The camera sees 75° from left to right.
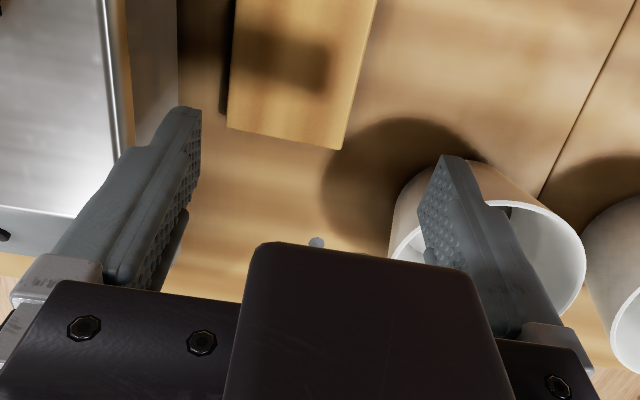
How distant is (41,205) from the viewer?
0.172 m

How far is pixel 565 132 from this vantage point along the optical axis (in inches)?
9.94

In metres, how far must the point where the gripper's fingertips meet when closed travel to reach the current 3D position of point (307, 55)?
0.091

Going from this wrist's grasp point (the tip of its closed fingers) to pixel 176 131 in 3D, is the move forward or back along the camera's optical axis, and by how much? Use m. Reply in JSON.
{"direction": "back", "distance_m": 0.028}

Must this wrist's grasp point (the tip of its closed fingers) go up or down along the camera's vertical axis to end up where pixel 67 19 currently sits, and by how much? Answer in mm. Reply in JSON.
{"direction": "up", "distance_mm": 44}

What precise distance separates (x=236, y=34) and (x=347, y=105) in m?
0.070

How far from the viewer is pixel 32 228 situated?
0.735 feet

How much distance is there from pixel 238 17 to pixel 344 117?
76 millimetres

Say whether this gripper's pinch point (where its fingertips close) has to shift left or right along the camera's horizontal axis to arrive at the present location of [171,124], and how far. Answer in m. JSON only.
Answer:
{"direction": "left", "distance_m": 0.046}

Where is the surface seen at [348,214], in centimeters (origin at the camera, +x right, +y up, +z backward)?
(2.0, -1.0, -29.1)

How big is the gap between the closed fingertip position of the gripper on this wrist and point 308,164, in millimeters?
116

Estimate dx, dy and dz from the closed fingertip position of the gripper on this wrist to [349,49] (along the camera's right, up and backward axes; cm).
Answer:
(1.6, 6.5, -6.3)

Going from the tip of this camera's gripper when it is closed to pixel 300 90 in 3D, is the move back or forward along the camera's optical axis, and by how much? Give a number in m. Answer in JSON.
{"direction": "forward", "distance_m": 0.075}

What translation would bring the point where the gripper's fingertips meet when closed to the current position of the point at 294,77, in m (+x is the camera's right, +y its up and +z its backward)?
(-0.013, 0.053, -0.072)

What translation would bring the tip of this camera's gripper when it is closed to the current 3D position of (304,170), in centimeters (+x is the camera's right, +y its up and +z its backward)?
(-0.9, 0.6, -11.8)

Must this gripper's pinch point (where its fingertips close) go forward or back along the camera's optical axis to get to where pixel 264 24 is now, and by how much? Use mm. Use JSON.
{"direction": "forward", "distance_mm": 59}

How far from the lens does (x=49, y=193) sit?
0.169 m

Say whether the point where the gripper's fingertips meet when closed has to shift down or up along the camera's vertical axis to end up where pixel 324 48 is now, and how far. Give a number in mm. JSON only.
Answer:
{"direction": "up", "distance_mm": 66}

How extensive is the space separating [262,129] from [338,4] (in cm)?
7.9

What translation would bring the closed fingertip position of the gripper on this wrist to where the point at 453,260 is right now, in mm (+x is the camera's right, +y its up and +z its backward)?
(42, -32, 28)
